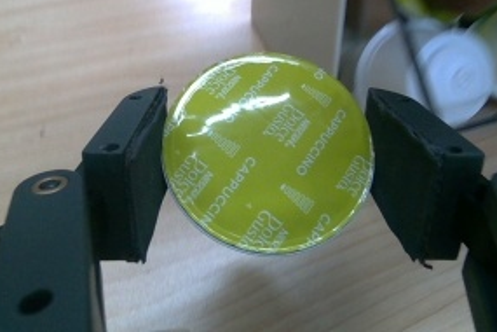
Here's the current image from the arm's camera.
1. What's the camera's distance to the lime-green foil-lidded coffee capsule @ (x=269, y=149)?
8.2 centimeters.
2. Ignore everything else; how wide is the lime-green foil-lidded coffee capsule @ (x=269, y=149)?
4.7 centimeters.
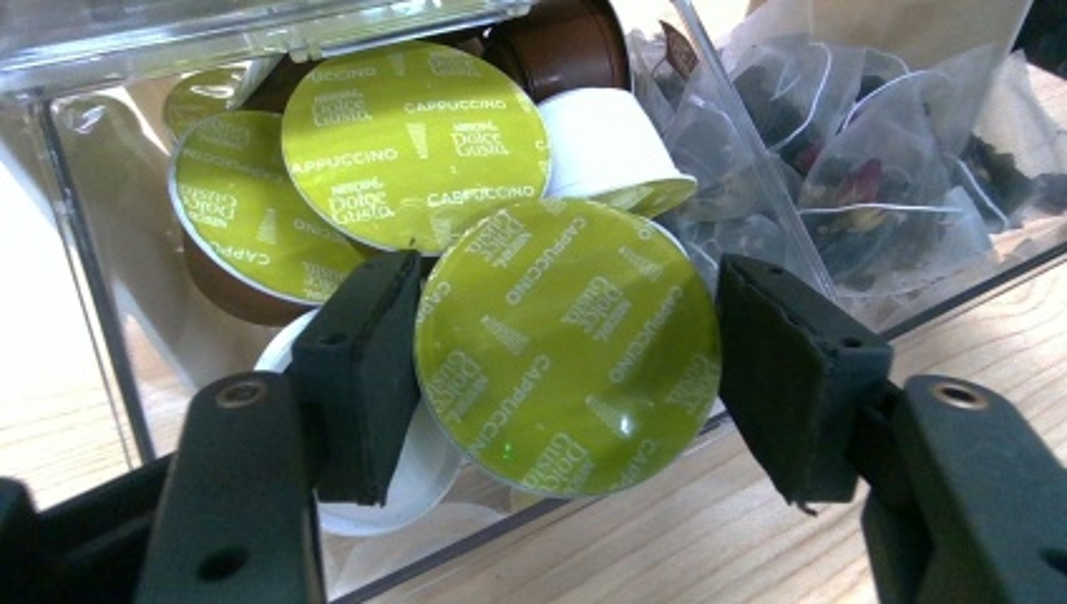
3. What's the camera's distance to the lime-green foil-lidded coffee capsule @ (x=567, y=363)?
8.1 centimeters.
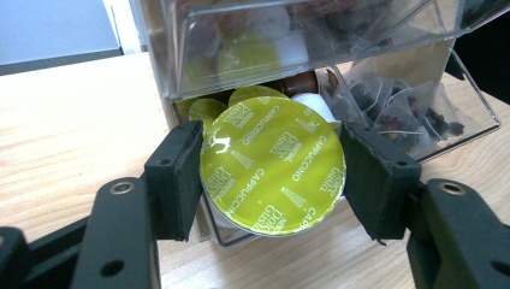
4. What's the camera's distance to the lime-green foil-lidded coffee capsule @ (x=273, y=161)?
8.4 centimeters.
